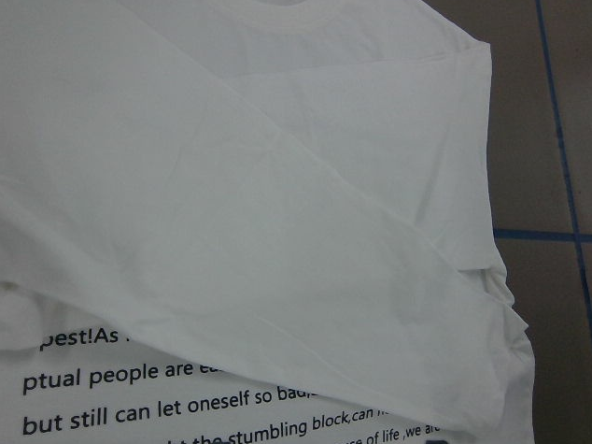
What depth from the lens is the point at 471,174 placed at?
44.1cm

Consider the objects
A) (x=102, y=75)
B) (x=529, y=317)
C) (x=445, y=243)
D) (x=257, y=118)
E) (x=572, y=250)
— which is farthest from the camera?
(x=572, y=250)

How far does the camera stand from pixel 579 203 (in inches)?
20.68

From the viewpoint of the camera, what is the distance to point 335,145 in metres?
0.365

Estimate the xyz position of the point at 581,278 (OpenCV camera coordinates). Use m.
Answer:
(0.329, 0.065, 0.497)

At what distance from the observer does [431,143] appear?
0.422 metres

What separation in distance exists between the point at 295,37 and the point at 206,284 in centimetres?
22.1

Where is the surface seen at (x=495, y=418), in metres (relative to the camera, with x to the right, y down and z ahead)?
(0.180, 0.177, 0.390)

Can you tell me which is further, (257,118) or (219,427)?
(257,118)

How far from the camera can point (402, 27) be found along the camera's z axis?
1.433ft

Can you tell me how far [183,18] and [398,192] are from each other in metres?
0.224

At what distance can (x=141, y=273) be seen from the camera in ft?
0.891

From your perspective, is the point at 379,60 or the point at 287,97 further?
the point at 379,60

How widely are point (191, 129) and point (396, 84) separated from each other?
0.210m

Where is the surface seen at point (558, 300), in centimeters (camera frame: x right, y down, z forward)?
(28.7, 8.6, 47.1)

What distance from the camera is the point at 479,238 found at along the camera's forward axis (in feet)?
1.380

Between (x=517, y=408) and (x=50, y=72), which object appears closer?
(x=50, y=72)

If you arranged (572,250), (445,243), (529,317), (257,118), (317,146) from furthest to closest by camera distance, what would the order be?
(572,250)
(529,317)
(445,243)
(317,146)
(257,118)

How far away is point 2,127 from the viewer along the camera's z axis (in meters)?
0.254

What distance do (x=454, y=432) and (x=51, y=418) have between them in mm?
306

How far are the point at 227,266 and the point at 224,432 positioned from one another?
106mm

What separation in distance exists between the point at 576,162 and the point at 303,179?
39.8 centimetres

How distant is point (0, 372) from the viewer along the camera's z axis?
0.753 feet
